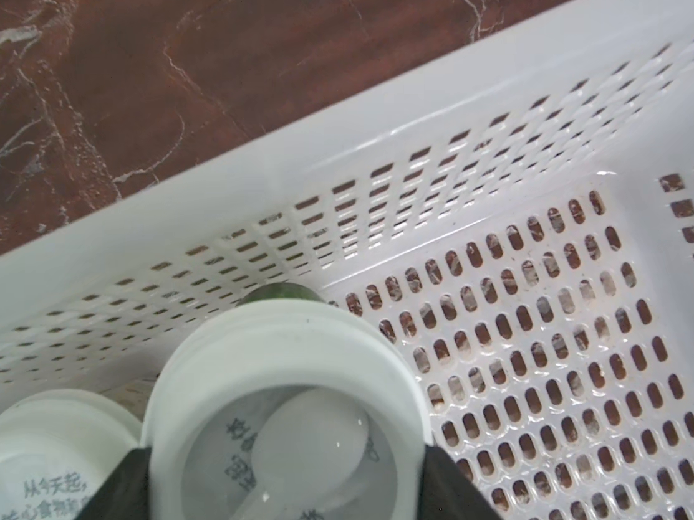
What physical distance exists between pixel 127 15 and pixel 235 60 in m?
0.060

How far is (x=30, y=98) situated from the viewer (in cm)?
18.5

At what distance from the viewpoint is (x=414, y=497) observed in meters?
0.097

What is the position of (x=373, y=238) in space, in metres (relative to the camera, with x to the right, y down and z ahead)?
(0.009, -0.008, 0.170)

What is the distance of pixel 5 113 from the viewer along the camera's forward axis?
0.604 feet

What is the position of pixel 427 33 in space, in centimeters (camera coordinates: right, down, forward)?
(3.7, -10.1, 19.9)

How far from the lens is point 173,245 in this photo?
9.7 centimetres

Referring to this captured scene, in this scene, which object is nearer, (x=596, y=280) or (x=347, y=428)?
(x=347, y=428)

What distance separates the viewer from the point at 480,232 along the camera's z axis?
0.198m

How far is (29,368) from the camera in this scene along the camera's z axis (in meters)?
0.138

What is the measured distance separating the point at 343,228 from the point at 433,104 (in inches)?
2.21

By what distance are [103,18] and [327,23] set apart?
0.112 metres

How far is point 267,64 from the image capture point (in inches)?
7.62

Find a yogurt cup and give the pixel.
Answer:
[284, 438]

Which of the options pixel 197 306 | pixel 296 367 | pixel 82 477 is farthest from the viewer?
pixel 197 306

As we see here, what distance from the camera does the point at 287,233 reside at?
12.3cm

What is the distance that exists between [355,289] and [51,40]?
19.1 cm

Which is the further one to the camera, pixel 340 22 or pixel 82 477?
pixel 340 22
